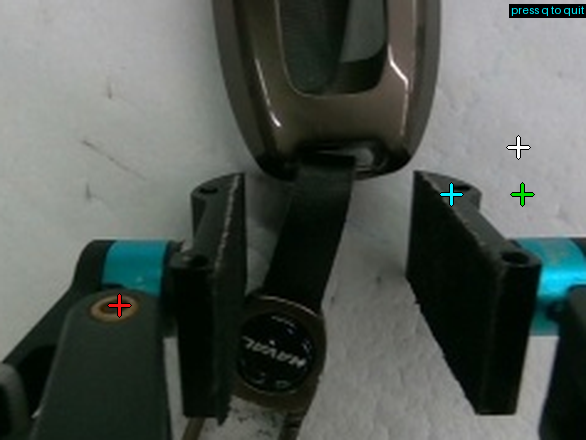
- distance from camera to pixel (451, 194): 8.4 cm.
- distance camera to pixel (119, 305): 6.6 cm.
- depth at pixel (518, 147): 11.4 cm.
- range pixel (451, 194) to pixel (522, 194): 3.8 cm.
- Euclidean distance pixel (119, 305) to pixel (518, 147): 8.7 cm.
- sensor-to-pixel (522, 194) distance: 11.4 cm.
